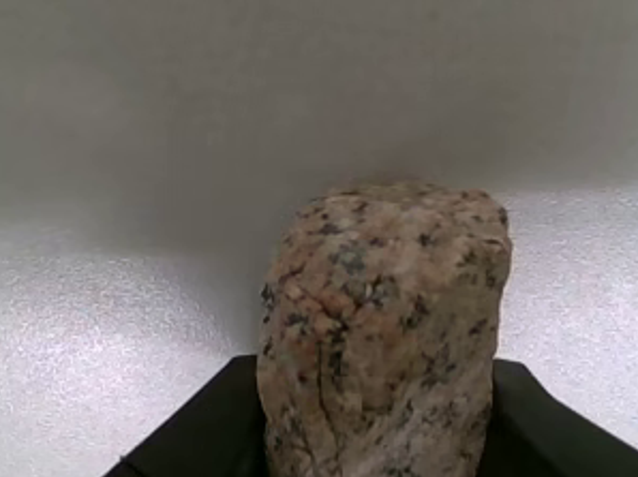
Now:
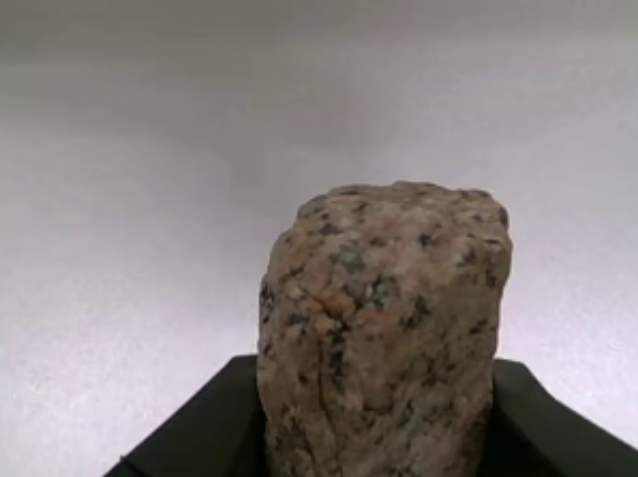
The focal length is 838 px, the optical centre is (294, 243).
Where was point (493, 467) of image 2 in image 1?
on the gripper
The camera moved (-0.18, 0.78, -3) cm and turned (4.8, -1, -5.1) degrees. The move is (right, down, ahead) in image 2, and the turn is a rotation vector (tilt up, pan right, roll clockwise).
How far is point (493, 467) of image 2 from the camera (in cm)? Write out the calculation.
Same point in image 1: it moves with the camera, so can't triangulate
Estimated depth ≈ 8.9 cm
